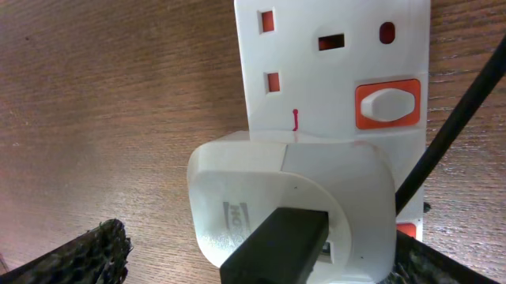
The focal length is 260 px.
* **gripper line-up move for the white adapter at (x=326, y=155) (centimeters):** right by 2.2; up by 3.7
